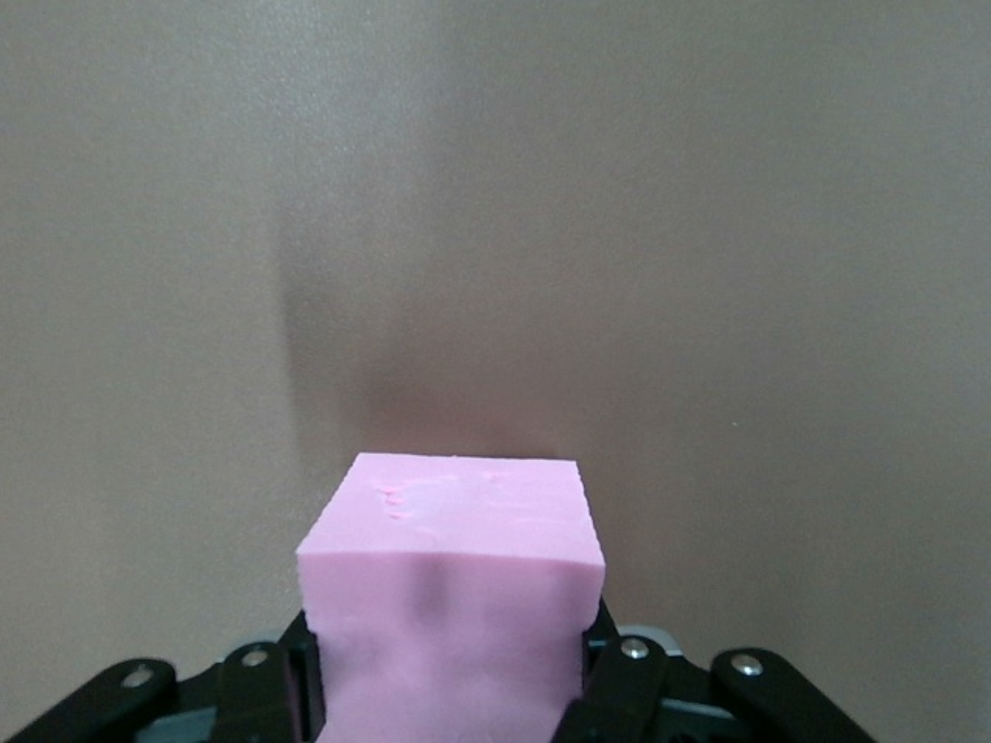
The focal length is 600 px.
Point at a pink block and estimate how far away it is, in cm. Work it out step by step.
Position in the image: (452, 571)
Edge pixels: (304, 598), (598, 598)
Apparent size = 598 − 304 = 294 px
Real size ≈ 5.9 cm
Distance from the camera = focal length × real size ÷ apparent size = 600 × 5.9 ÷ 294 = 12.0 cm
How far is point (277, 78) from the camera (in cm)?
15.5
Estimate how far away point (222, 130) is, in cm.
15.7
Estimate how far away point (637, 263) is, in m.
0.17
